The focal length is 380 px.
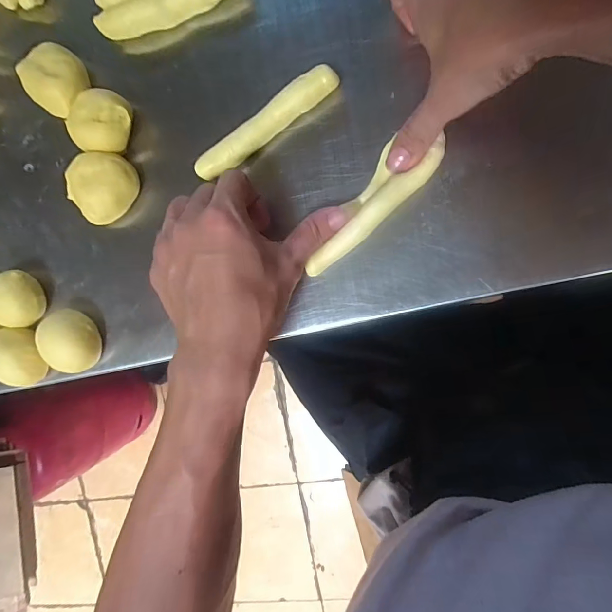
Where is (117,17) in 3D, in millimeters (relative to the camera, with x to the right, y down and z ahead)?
(-129, -200, 276)

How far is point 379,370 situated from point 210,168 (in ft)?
1.01

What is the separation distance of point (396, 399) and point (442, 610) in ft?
0.82

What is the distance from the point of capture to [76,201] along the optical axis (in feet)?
0.96

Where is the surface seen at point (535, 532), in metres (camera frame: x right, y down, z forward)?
(0.149, 0.146, 0.237)

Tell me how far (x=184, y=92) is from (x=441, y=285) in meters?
0.23

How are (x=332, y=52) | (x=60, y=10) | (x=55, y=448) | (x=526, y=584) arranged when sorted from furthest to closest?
(x=55, y=448) > (x=60, y=10) > (x=332, y=52) > (x=526, y=584)

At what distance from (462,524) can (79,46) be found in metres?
0.45

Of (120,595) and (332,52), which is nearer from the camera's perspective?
(120,595)

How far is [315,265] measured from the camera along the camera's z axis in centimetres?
25.8

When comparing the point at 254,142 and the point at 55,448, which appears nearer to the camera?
the point at 254,142

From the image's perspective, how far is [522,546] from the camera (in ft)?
0.76

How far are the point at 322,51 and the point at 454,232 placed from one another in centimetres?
15.0

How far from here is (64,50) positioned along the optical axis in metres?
0.29

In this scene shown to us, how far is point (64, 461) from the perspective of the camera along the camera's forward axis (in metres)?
1.02

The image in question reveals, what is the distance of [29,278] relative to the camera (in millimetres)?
316

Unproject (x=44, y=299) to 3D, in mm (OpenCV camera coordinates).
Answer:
(-208, -5, 321)

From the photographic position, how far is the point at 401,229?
253mm

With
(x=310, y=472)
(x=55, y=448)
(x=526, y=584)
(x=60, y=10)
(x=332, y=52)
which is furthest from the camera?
(x=310, y=472)

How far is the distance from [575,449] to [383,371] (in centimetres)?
20.6

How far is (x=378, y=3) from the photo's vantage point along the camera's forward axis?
0.24m

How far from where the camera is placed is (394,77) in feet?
0.80

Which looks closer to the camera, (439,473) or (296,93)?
(296,93)
